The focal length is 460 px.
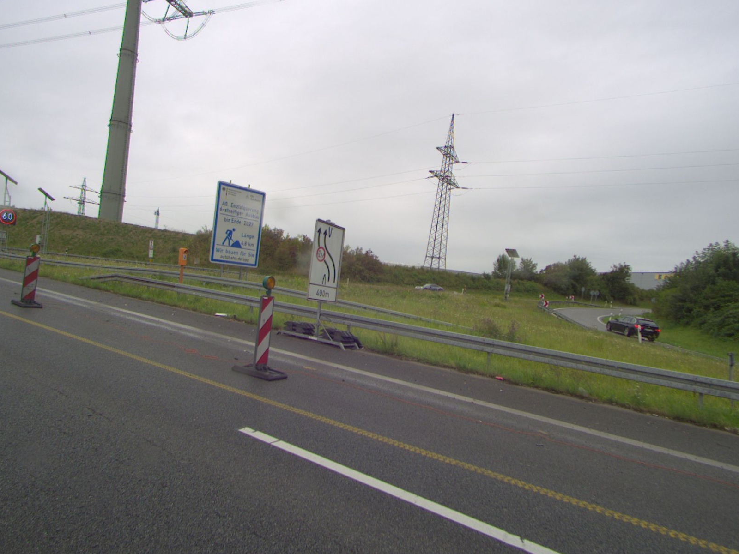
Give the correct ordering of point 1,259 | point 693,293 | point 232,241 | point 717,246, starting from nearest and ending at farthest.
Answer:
point 232,241 < point 1,259 < point 693,293 < point 717,246

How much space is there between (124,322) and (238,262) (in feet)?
48.2

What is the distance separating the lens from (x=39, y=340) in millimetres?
7108

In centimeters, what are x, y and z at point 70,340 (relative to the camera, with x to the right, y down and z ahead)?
(-506, 103, 753)

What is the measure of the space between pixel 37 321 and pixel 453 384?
8309 mm

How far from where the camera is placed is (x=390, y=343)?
11.7m

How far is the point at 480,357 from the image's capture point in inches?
467

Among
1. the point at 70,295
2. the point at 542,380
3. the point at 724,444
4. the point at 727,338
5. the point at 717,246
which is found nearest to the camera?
the point at 724,444

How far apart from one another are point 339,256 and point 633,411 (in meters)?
7.44

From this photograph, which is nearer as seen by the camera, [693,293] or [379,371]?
[379,371]

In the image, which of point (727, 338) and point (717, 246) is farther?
point (717, 246)

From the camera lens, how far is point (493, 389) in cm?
848

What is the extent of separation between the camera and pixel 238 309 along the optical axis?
16.1 meters

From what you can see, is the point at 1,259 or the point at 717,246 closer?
the point at 1,259

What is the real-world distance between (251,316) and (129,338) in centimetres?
582

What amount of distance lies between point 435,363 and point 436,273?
66694 mm

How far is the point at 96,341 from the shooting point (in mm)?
7667

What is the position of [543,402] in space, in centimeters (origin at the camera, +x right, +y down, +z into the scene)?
(300, 209, 793)

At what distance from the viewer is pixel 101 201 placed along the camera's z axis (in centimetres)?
7721

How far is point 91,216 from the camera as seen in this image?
6597 centimetres

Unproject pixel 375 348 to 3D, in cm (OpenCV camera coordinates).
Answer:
(13, 174, 1150)

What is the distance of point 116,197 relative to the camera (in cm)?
7747

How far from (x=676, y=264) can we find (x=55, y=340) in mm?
62971
